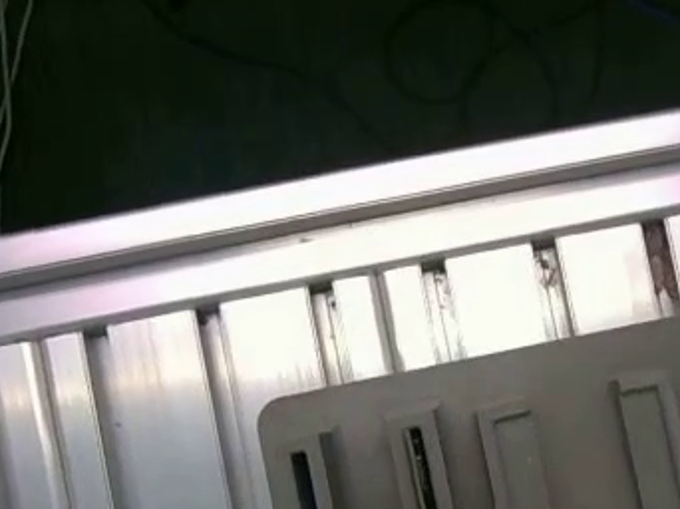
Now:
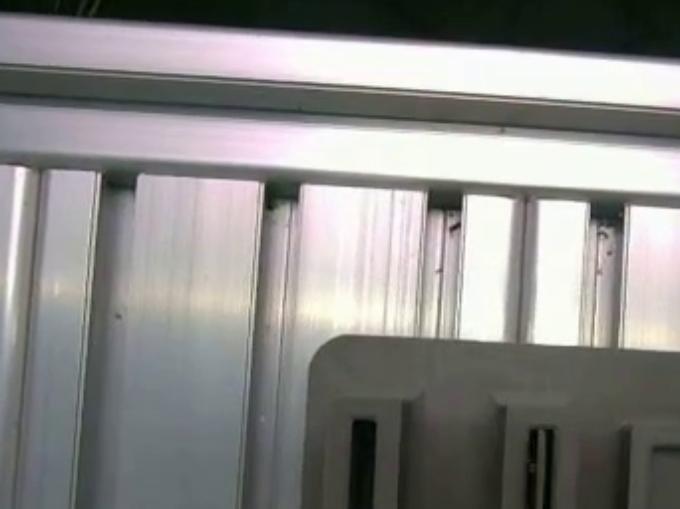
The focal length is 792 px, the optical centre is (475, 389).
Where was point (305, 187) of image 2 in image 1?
[222, 305]
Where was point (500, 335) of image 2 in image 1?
[382, 369]
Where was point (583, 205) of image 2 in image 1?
[415, 267]
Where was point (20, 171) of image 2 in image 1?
[25, 345]
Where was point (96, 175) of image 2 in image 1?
[77, 334]
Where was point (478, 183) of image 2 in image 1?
[338, 271]
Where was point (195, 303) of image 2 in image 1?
[169, 403]
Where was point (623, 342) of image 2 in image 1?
[465, 352]
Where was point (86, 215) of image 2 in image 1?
[78, 363]
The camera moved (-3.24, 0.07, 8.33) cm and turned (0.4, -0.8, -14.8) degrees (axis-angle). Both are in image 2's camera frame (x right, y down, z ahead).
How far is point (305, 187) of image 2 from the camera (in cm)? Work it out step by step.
Match in image 1: (222, 305)
Lens distortion: small
With the camera's turn undone = (222, 305) rotated by (-0.4, 0.8, 14.8) degrees = (263, 251)
Shift in y = 251 - 187 = 64 px
Pixels from centre = 251 - 389 = -138 px
Depth = (focal length * move down - pixels from centre * move ahead) / shift = (792 * 0.07 - (-138) * 8.33) / 64 = (55.44 - (-1149.54)) / 64 = 1204.98 / 64 = 18.8 cm
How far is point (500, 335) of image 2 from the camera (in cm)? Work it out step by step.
Match in image 1: (382, 369)
Lens distortion: small
With the camera's turn undone = (382, 369) rotated by (-0.4, 0.8, 14.8) degrees = (401, 353)
Shift in x = 401 - 500 = -99 px
Pixels from centre = 401 - 475 = -74 px
Depth = (focal length * move right - pixels from centre * move ahead) / shift = (792 * (-3.24) - (-74) * 8.33) / (-99) = (-2566.08 - (-616.42)) / (-99) = -1949.66 / (-99) = 19.7 cm
